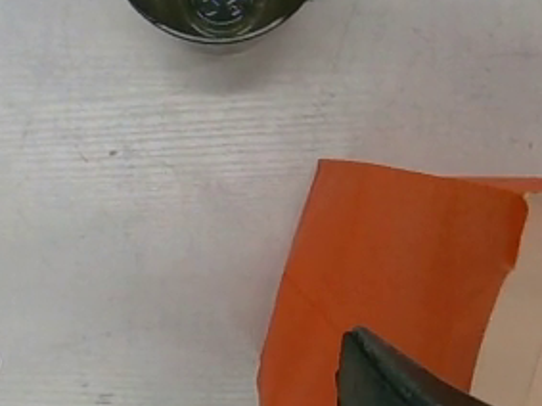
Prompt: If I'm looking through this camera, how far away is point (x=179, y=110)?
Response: 393 mm

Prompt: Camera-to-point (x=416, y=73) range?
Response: 399 mm

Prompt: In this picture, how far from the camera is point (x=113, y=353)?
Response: 391 mm

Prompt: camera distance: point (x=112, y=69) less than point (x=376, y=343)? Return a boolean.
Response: False

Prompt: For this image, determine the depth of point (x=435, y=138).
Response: 399 mm

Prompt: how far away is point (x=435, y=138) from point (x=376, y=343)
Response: 282 mm

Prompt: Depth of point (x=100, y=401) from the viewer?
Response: 391 mm

